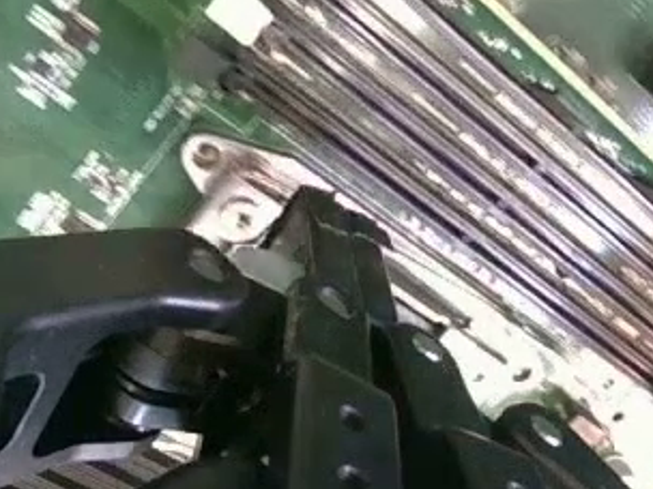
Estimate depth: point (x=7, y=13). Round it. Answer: 0.15 metres
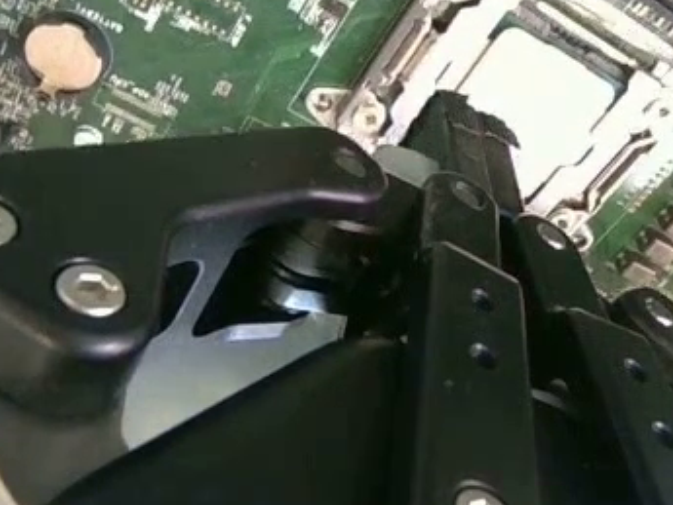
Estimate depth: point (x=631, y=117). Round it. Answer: 0.21 metres
